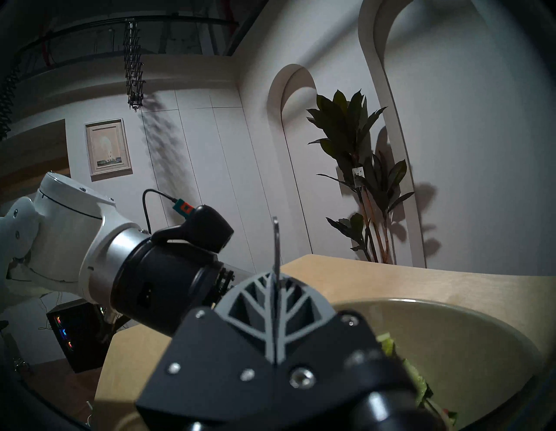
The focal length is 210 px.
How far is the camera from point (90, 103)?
5.883 ft

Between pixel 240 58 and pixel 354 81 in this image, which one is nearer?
pixel 354 81

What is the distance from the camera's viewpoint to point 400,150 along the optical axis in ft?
4.38

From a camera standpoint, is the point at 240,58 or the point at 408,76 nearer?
the point at 408,76

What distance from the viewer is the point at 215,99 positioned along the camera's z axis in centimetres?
249.0

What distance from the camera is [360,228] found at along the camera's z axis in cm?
131.2

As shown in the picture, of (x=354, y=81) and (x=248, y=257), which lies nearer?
(x=354, y=81)

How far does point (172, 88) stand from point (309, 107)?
5.209ft

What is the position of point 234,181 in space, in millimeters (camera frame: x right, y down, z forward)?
(-499, -418, 2570)

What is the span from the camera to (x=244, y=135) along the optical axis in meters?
2.67

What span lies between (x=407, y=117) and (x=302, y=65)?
994mm

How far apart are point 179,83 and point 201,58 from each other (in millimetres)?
494

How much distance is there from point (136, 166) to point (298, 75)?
6.231 feet

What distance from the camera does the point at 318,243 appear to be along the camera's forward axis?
2424mm

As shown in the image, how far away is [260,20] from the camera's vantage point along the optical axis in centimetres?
196.6

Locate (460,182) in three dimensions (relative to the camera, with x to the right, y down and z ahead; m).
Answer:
(1.130, -0.203, 1.131)

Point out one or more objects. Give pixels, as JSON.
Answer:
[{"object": "handle", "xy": [276, 241]}]

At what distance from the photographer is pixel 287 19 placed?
166.3cm
